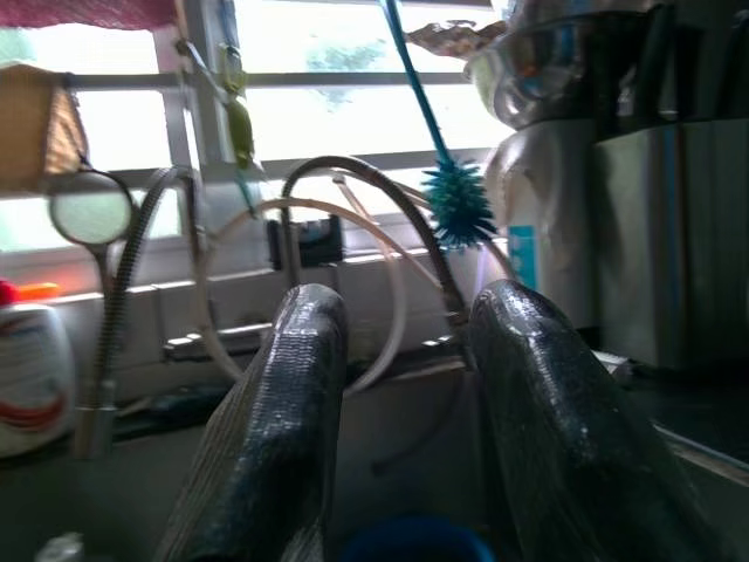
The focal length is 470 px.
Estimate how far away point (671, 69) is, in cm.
46.8
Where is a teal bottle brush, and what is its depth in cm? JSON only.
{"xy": [457, 199], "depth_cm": 43.1}
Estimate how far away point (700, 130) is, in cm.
41.5
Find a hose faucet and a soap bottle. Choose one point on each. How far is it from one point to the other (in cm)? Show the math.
Hose faucet: at (375, 224), depth ≈ 51.8 cm
Soap bottle: at (29, 375), depth ≈ 43.3 cm
Offset in the image plane ≈ 35.3 cm
Depth offset = 51.8 - 43.3 = 8.5 cm
Total distance = √(offset in the image plane² + depth offset²) = √(35.3² + 8.5²) = 36.3 cm
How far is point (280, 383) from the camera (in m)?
0.063
